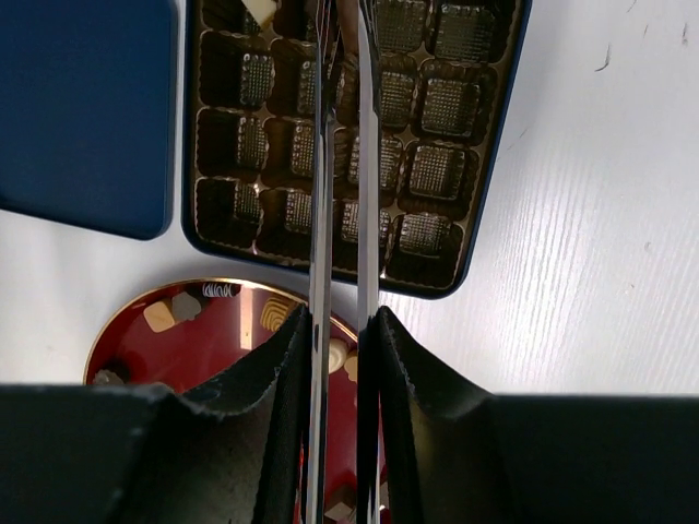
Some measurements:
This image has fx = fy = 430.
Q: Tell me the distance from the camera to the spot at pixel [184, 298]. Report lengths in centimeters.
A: 34 centimeters.
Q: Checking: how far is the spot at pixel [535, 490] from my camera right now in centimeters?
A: 3 centimeters.
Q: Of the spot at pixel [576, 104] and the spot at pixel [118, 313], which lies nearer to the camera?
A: The spot at pixel [576, 104].
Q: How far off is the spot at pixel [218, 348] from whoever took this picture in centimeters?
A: 36 centimeters.
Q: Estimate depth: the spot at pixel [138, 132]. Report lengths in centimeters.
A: 32 centimeters.
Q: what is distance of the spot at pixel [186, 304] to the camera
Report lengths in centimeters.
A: 34 centimeters.
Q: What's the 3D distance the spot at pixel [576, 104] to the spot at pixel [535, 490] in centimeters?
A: 29 centimeters.
